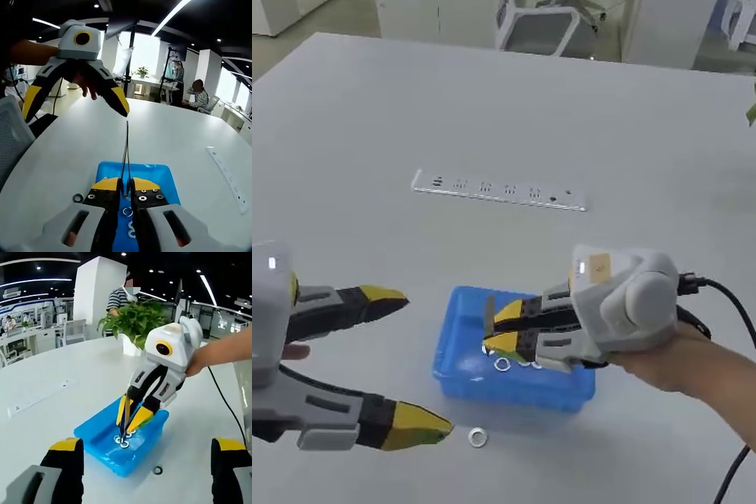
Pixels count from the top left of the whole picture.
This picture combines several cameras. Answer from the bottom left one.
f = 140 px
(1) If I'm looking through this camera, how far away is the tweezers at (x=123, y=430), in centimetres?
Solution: Roughly 19.9cm.
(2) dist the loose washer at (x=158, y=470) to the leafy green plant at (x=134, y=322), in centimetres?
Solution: Roughly 62.5cm.
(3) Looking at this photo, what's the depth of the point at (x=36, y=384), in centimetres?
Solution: Roughly 45.8cm.
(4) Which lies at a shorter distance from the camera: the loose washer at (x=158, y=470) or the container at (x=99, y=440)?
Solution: The loose washer.
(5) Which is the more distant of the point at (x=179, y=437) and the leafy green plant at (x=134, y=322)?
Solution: The leafy green plant at (x=134, y=322).
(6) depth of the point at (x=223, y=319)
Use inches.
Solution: Roughly 172.8in.
